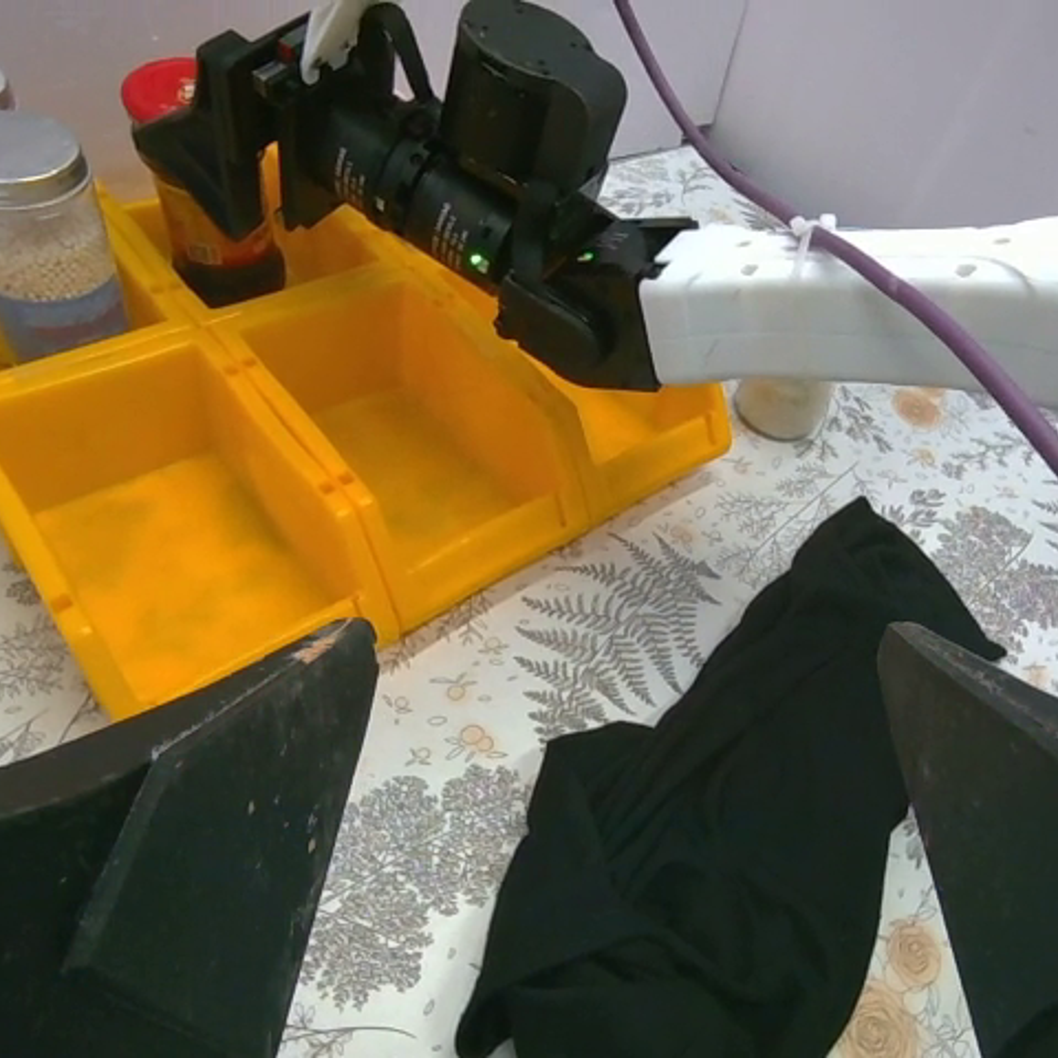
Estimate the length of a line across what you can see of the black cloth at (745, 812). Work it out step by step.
True size ≈ 16.6 cm
Edges: (562, 736), (883, 871)
Size in pixels = √((883 - 562)² + (871 - 736)²) = 348 px
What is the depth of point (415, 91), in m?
0.402
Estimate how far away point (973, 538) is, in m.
0.590
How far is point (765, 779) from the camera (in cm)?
42.1
